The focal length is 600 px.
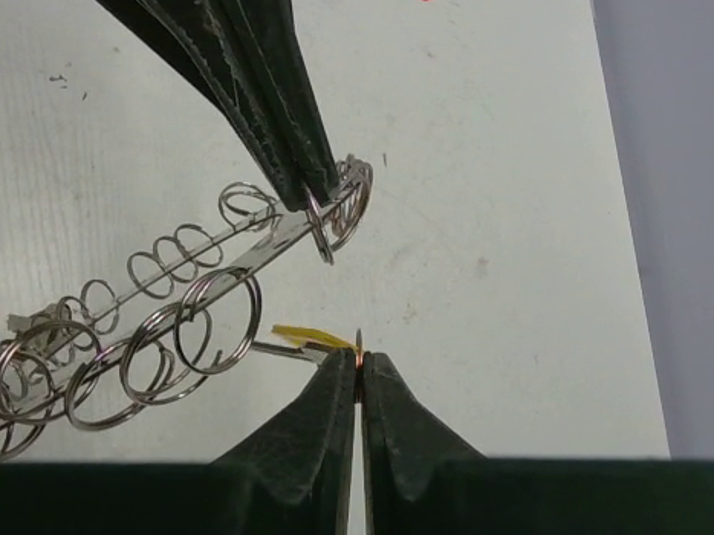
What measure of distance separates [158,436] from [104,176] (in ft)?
0.51

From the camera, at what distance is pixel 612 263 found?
650mm

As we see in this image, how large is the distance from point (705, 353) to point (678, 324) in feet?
0.14

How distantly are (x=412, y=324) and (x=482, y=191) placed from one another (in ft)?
0.51

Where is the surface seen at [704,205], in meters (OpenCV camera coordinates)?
(0.372, -0.066, 0.636)

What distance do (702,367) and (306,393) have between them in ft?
2.16

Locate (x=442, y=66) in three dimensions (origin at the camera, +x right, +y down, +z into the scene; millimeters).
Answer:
(78, -182, 551)

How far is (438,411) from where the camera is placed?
470 millimetres

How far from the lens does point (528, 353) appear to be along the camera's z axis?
545 millimetres

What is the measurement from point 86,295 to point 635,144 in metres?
0.62

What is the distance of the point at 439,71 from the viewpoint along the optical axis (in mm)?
547

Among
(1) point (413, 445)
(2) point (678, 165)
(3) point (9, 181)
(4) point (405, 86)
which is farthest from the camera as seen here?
(2) point (678, 165)

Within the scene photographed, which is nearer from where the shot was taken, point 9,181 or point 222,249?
point 9,181

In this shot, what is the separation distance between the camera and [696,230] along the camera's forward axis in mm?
642

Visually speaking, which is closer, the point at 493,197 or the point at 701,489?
the point at 701,489

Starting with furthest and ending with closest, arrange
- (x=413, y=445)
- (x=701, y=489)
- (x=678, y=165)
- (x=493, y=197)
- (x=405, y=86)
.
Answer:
(x=678, y=165) > (x=493, y=197) > (x=405, y=86) > (x=413, y=445) > (x=701, y=489)

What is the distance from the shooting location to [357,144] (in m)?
0.47

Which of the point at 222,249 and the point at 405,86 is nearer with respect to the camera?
the point at 222,249

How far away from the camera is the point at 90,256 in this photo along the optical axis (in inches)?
13.60

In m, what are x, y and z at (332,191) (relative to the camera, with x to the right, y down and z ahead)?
(-0.005, -0.016, 0.128)

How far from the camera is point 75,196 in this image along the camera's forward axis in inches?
13.66

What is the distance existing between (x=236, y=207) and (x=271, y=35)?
30.3 centimetres

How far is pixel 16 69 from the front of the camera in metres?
0.34
